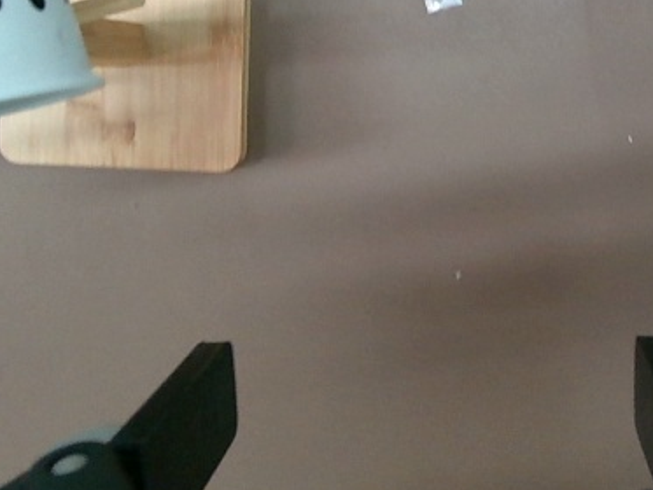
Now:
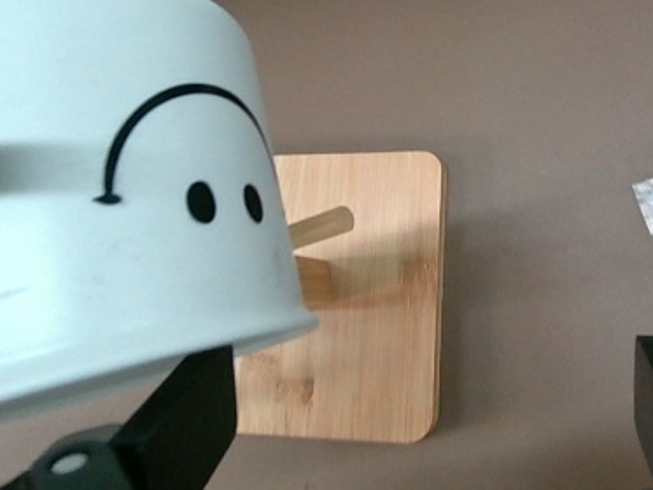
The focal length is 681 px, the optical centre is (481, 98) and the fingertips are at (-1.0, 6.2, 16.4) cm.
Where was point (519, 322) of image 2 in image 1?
[315, 79]
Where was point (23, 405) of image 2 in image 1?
out of view
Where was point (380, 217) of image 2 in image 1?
out of view
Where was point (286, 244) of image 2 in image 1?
[70, 25]
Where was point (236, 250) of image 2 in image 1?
[24, 31]
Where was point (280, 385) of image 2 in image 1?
[105, 127]
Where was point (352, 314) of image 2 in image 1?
[167, 69]
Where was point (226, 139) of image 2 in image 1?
out of view
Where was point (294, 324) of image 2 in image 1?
[84, 85]
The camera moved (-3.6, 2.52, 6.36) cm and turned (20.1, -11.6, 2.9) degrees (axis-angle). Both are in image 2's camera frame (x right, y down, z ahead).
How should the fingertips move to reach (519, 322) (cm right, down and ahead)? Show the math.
Same point in image 1: (315, 79)
Lens distortion: small
With the camera's turn undone = (315, 79) rotated by (-20.1, 11.6, -2.9) degrees = (458, 329)
Disparity in x = 458 − 519 = -61 px
Pixels from centre = 458 − 481 = -23 px
Depth = (focal length × move right − pixels from centre × move ahead) / disparity = (681 × (-3.6) − (-23) × 6.36) / (-61) = (-2451.6 − (-146.28)) / (-61) = -2305.32 / (-61) = 37.8 cm
Right of the camera = (x − centre x) × depth / focal length = (519 − 481) × 37.8 / 681 = 2.1 cm
Down from the camera = (y − centre y) × depth / focal length = (322 − 98) × 37.8 / 681 = 12.4 cm
Offset = (right, down, depth) − fingertips = (2.1, 12.4, 37.8) − (-1.0, 6.2, 16.4) = (3.1, 6.2, 21.4) cm
Between the fingers? no
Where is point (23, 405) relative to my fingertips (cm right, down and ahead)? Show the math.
Same point in image 1: out of view, so can't triangulate
Estimated depth ≈ 14.8 cm
Right of the camera = (x − centre x) × depth / focal length = (23 − 481) × 14.8 / 681 = -10.0 cm
Down from the camera = (y − centre y) × depth / focal length = (405 − 98) × 14.8 / 681 = 6.7 cm
Offset = (right, down, depth) − fingertips = (-10.0, 6.7, 14.8) − (-1.0, 6.2, 16.4) = (-9.0, 0.5, -1.6) cm
Between the fingers? no
